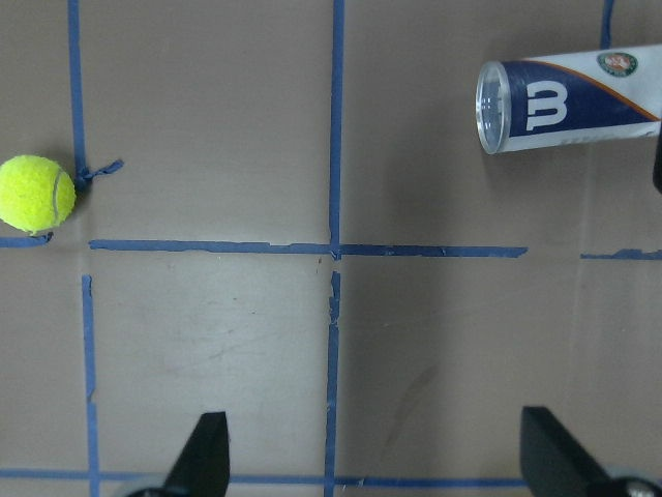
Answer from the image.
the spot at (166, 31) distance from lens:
431 mm
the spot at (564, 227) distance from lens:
459 mm
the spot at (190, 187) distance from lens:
451 mm
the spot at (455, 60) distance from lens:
437 mm
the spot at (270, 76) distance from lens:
438 mm
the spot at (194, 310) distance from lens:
468 mm
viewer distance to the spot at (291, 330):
472 mm
